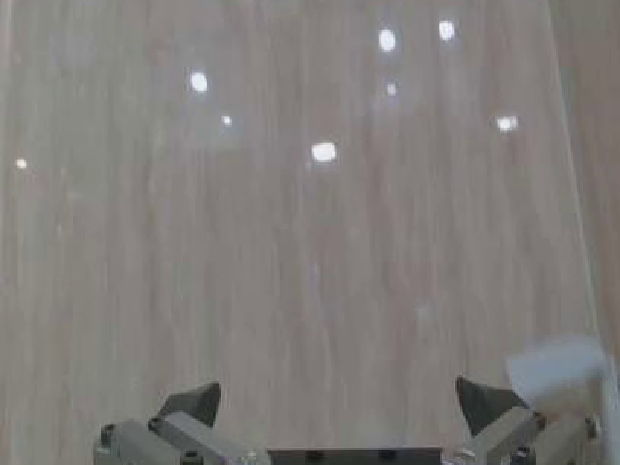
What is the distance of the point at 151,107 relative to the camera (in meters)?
0.921

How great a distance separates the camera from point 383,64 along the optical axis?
835mm

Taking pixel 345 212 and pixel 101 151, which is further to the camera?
pixel 101 151

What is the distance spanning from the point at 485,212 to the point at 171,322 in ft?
1.721

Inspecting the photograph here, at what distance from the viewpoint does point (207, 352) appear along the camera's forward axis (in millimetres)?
802

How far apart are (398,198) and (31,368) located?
2.191 ft

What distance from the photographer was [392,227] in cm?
79.0

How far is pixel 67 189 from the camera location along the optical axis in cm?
92.6

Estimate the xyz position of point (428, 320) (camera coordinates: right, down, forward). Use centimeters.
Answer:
(18.3, 10.1, 74.8)

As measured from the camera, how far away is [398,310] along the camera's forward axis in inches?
30.05

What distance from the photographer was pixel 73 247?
0.898 metres

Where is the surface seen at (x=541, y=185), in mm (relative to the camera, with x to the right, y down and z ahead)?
(352, -54, 738)

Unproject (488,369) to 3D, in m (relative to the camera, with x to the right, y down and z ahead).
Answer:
(0.263, 0.151, 0.712)

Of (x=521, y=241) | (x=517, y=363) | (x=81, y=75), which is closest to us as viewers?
(x=517, y=363)

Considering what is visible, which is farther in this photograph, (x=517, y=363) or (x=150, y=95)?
(x=150, y=95)

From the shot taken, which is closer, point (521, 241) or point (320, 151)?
point (521, 241)

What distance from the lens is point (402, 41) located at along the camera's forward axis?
832mm

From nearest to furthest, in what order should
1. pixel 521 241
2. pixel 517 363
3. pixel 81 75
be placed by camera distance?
pixel 517 363 → pixel 521 241 → pixel 81 75

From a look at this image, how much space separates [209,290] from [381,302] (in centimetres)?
28.6

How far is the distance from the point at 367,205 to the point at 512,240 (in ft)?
0.742

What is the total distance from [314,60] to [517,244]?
408mm

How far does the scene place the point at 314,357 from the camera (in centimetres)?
76.6

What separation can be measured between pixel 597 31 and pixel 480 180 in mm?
225
